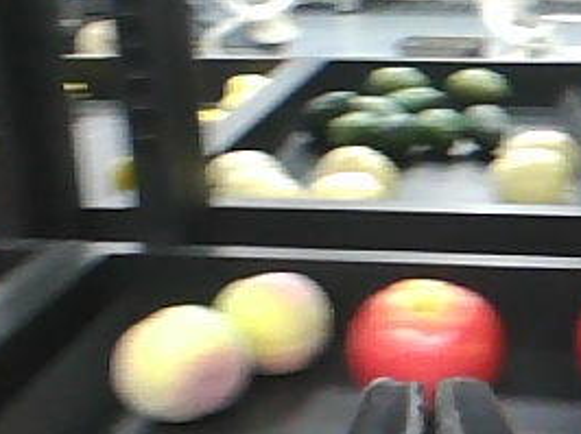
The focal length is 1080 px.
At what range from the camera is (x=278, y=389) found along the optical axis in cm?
78.0

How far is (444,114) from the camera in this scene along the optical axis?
1338 millimetres

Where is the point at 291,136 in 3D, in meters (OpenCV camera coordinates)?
(0.001, -0.103, 1.393)

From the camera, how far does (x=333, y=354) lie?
82.8cm

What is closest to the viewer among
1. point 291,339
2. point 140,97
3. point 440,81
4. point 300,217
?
point 291,339

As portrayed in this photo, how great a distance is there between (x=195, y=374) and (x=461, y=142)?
0.716 m

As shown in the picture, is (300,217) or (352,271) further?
(300,217)

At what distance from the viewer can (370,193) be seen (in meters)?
1.001

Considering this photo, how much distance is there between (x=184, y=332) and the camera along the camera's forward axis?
723 millimetres

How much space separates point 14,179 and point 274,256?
233 millimetres

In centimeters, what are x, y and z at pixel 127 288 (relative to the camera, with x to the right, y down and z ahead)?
(-12.7, 5.7, 88.2)

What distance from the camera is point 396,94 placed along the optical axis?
4.782 feet

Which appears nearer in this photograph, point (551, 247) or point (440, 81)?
point (551, 247)

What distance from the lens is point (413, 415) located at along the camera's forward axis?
10.5cm

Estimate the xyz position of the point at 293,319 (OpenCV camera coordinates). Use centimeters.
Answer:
(0.3, 7.5, 78.4)

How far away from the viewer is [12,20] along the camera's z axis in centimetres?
89.7

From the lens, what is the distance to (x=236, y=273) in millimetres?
856

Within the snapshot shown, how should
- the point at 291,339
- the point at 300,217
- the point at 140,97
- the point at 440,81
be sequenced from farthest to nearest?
the point at 440,81 > the point at 300,217 > the point at 140,97 > the point at 291,339

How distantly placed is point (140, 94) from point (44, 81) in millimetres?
107

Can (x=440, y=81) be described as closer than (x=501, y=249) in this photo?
No

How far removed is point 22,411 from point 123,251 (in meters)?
0.171

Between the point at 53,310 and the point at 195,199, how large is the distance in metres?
0.167

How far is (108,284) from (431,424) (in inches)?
30.93
